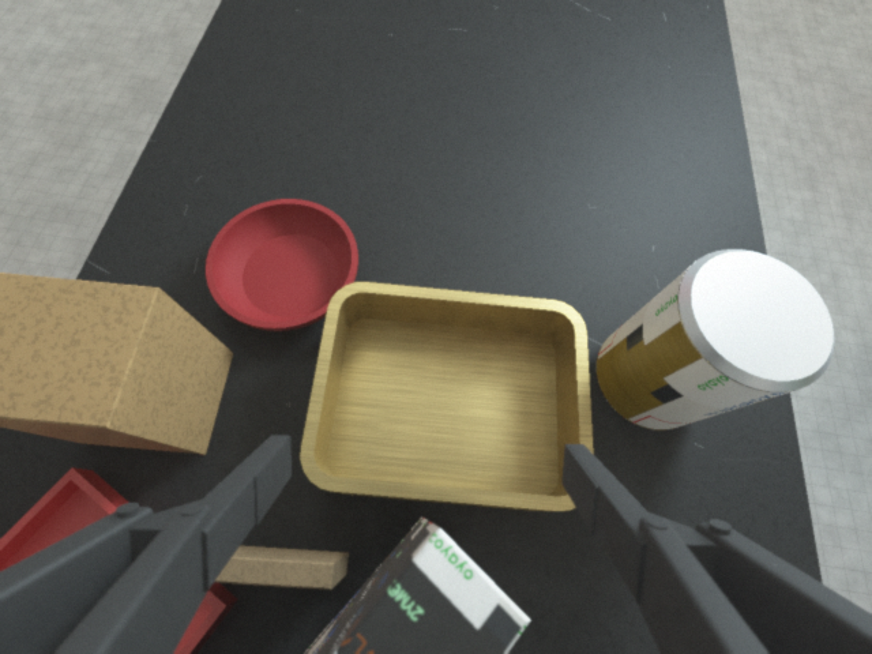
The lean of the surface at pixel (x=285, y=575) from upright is 90 deg.
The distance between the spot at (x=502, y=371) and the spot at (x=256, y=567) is 7.0 inches.
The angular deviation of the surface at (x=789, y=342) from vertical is 90 deg.
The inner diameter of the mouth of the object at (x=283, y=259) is 3.6 inches.
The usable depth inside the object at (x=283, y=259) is 0.8 inches.
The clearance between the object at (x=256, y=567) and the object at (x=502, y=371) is 1.2 inches.
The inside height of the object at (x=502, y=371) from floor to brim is 1.6 inches.
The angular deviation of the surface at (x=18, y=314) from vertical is 90 deg.
